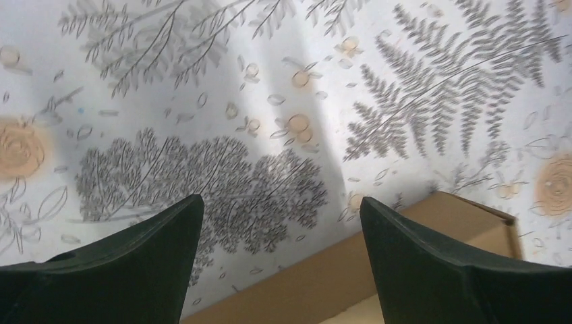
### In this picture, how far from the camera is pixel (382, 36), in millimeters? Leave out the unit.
162

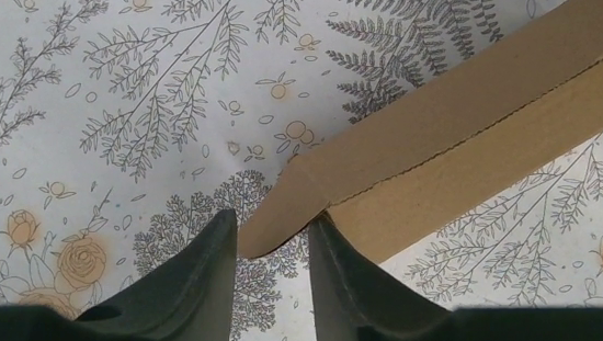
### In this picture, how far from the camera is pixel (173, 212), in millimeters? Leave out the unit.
264

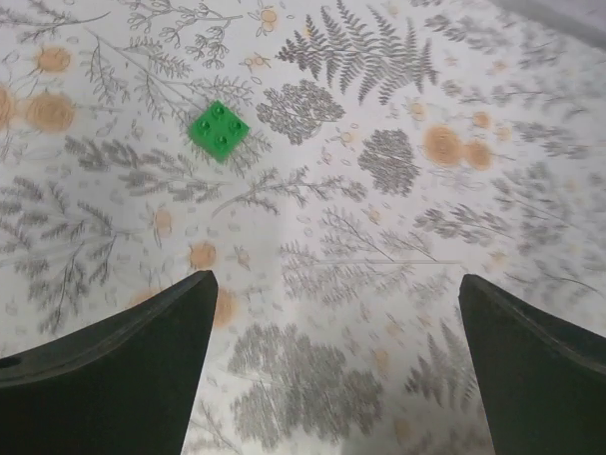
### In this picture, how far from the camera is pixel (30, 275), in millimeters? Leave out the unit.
298

